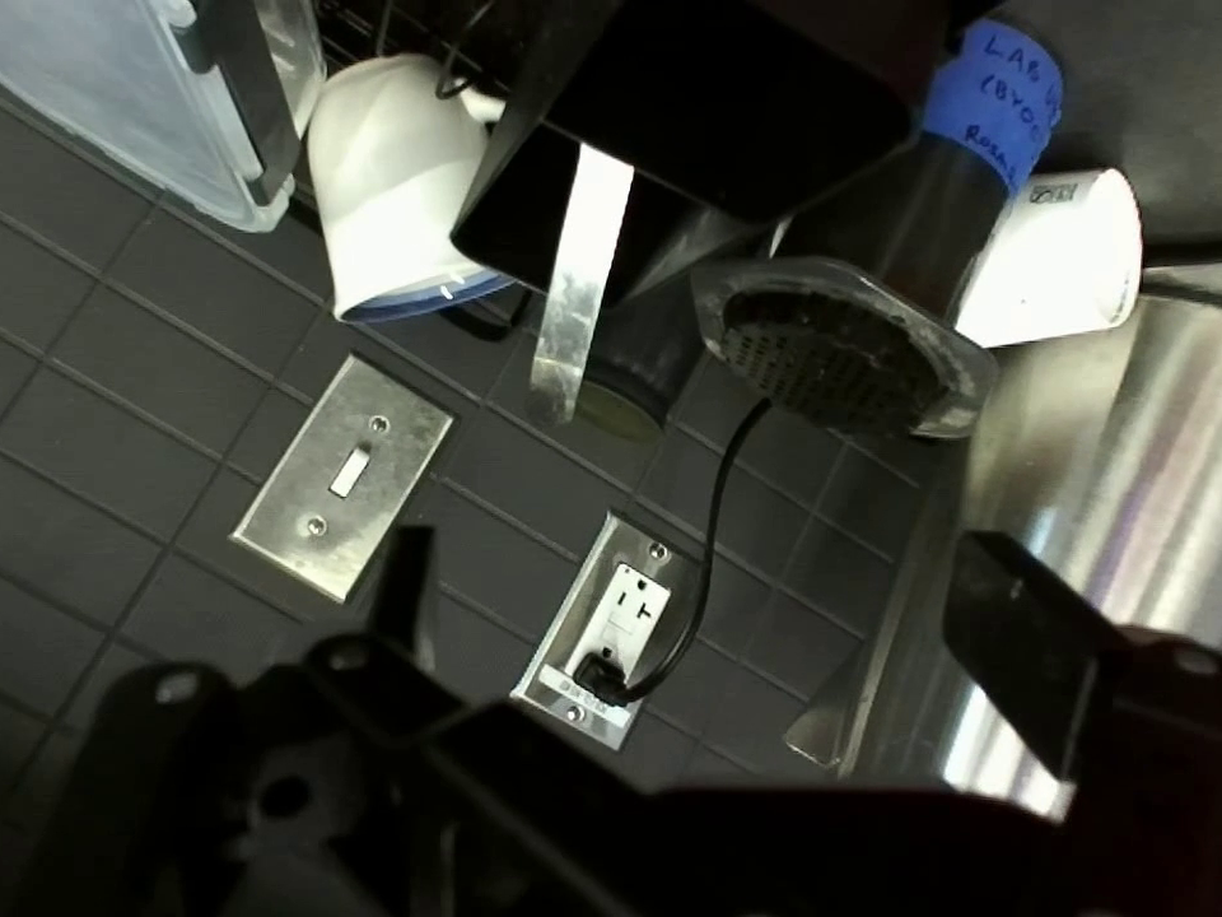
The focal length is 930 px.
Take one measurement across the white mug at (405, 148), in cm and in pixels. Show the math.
Actual size ≈ 12.0 cm
Endpoints: (394, 55), (426, 313)
Size in pixels = √((426 - 394)² + (313 - 55)²) = 260 px
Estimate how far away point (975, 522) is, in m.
0.373
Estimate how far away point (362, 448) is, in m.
0.482
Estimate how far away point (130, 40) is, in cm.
26.2
